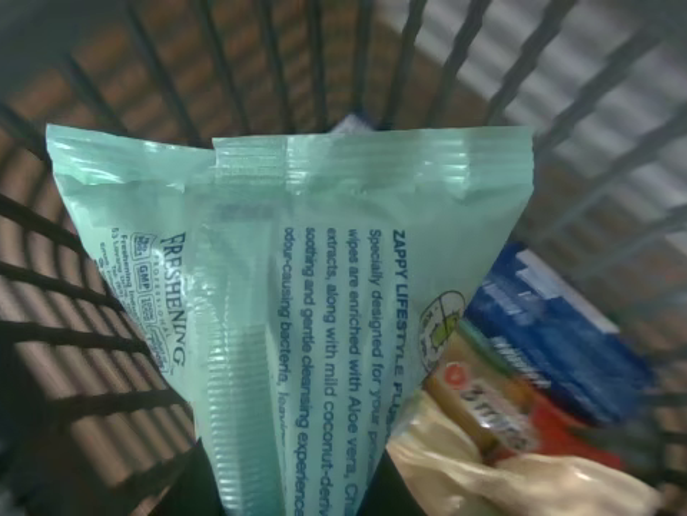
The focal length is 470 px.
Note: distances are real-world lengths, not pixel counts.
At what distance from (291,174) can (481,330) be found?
0.275 metres

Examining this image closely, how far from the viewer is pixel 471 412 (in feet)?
1.053

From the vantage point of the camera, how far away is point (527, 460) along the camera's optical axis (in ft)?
0.996

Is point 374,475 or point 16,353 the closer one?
point 374,475

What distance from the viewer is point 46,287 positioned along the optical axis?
189 millimetres

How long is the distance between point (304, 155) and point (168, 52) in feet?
0.599

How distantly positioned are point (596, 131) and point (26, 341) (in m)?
0.280

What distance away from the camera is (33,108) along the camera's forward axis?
185 mm

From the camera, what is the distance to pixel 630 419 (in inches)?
11.63

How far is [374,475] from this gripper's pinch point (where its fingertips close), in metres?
0.034

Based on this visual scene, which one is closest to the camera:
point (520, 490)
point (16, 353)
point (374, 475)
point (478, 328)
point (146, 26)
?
point (374, 475)

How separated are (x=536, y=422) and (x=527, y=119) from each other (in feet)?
0.639

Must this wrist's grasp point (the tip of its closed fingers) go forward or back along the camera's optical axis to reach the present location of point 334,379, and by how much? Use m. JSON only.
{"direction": "back", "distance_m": 0.029}

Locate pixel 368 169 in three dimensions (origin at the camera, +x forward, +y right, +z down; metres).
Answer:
(0.083, 0.004, -0.016)

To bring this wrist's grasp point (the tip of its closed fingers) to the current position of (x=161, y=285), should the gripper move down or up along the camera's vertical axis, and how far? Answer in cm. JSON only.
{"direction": "up", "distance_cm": 3.0}

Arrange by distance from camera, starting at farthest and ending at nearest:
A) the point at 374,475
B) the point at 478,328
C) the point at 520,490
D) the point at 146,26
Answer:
the point at 478,328
the point at 520,490
the point at 146,26
the point at 374,475

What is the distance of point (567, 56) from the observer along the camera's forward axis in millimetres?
232

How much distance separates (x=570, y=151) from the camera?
27.3 centimetres

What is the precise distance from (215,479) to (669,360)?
34.3cm

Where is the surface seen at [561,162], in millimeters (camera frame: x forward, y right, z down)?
(283, 125, -55)

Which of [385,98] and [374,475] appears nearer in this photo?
[374,475]

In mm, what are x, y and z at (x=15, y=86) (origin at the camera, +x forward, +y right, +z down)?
(173, -133, -69)

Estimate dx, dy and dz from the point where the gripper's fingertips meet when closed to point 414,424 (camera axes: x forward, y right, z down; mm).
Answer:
(216, 56, 75)

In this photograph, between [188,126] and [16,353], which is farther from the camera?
[188,126]

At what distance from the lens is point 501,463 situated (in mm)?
305

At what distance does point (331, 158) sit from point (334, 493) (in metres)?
0.053

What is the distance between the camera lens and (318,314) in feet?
0.223
